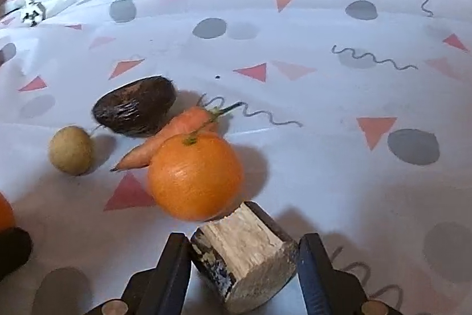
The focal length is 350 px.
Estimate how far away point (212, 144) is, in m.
0.14
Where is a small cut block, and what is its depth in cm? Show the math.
Position in the image: (243, 253)
Endpoints: (207, 281), (282, 230)
Size in pixels = √((282 − 207)² + (281 − 230)²) = 91 px
Physical size ≈ 2.9 cm
Distance = focal length × physical size / size in pixels = 350 × 2.9 / 91 = 11.2 cm
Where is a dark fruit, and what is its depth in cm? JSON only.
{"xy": [135, 109], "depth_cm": 17.6}
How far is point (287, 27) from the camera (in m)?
0.28
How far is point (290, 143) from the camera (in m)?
0.18
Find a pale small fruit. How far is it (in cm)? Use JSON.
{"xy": [72, 145], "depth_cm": 16.6}
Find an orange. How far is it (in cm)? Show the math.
Position in the image: (195, 171)
Endpoints: (160, 206), (228, 144)
Size in pixels = √((228 − 160)² + (206 − 144)²) = 92 px
Physical size ≈ 3.8 cm
Distance = focal length × physical size / size in pixels = 350 × 3.8 / 92 = 14.5 cm
